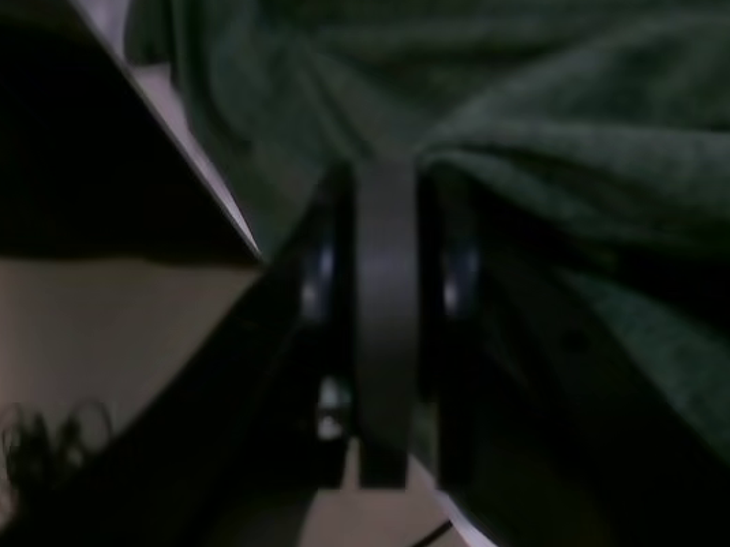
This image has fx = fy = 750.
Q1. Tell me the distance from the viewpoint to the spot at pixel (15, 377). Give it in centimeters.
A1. 230.7 centimeters.

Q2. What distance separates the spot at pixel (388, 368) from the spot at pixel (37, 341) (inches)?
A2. 91.0 inches.

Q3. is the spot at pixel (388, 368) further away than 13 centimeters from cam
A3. No.

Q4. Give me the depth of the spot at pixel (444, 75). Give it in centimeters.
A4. 23.2 centimeters.

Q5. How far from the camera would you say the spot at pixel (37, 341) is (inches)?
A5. 86.6 inches.

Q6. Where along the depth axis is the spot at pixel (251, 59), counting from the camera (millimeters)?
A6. 283 millimeters.

